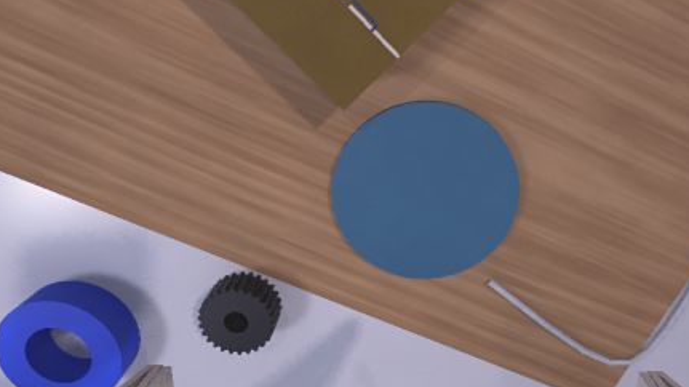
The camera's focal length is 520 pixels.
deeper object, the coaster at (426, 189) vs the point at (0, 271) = the point at (0, 271)
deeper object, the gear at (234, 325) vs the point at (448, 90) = the gear at (234, 325)
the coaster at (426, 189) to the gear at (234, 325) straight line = 117 millimetres
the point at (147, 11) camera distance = 232 millimetres
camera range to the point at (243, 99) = 241 millimetres
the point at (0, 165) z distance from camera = 264 millimetres
